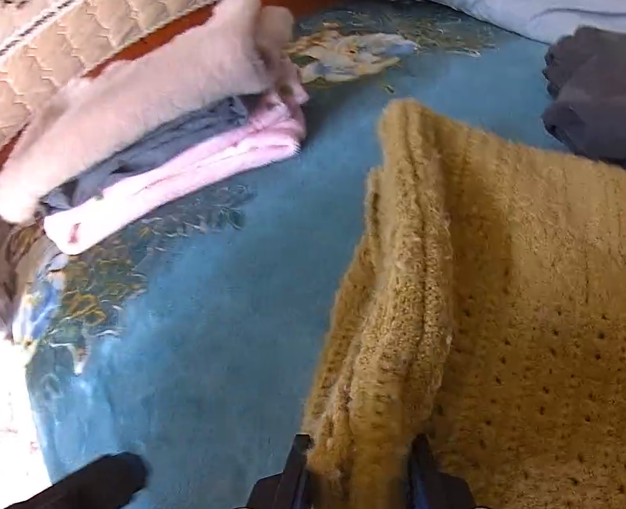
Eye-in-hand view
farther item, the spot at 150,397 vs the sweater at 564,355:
spot at 150,397
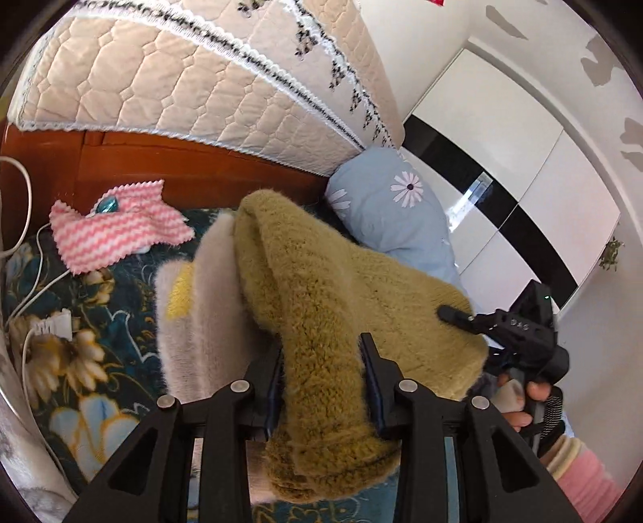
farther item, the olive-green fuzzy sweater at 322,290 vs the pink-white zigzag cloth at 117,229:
pink-white zigzag cloth
